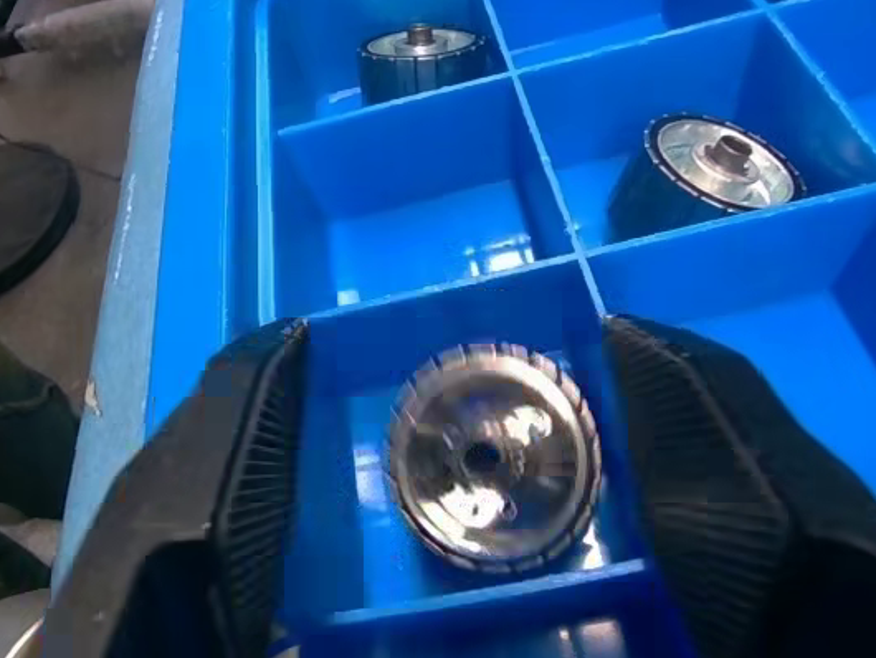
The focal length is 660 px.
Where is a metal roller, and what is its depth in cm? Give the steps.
Position in the image: (495, 463)
Opposite edges: (493, 346), (493, 572)
Size in pixels = 572 − 346 = 226 px
Real size ≈ 3.7 cm
Depth = focal length × real size / size in pixels = 660 × 3.7 / 226 = 10.8 cm
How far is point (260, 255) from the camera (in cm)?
12.7
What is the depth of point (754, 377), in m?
0.076
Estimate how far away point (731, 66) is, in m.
0.147
